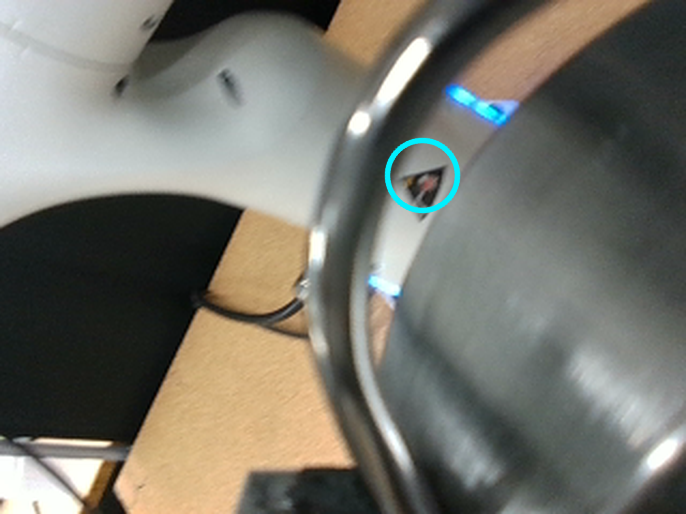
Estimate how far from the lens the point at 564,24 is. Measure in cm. 49.0
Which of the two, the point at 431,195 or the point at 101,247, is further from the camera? point at 101,247
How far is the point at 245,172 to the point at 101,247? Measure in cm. 38.0
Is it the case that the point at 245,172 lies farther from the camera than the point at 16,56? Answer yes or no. yes
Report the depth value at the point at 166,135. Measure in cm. 32.0
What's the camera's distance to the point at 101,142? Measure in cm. 30.2
